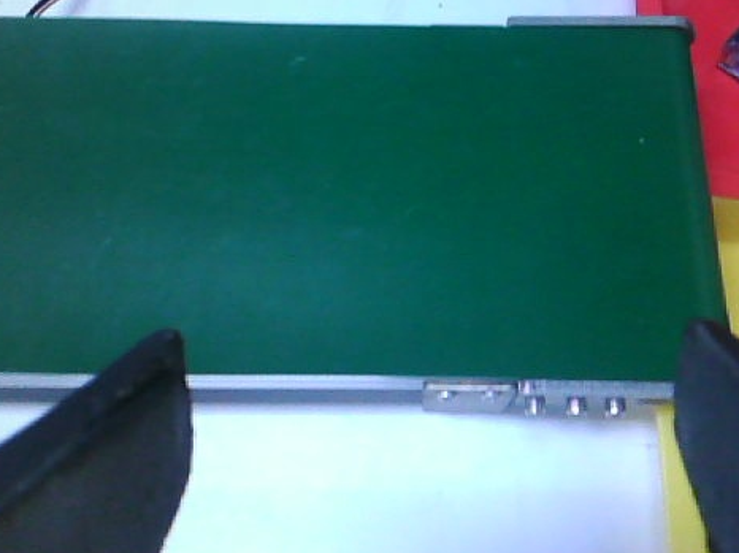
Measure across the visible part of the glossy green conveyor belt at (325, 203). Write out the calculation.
Actual span ≈ 14.0 cm
Opposite edges: (324, 373), (327, 28)
Span in pixels = sqrt((327 - 324)^2 + (373 - 28)^2) = 345 px
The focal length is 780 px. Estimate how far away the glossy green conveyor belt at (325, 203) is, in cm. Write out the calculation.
Distance = focal length * actual span / span in pixels = 780 * 14.0 / 345 = 31.7 cm
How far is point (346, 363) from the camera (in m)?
0.274
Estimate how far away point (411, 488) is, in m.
0.322
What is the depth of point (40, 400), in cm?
33.2
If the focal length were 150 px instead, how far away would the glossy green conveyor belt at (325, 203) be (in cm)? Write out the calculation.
Distance = focal length * actual span / span in pixels = 150 * 14.0 / 345 = 6.1 cm
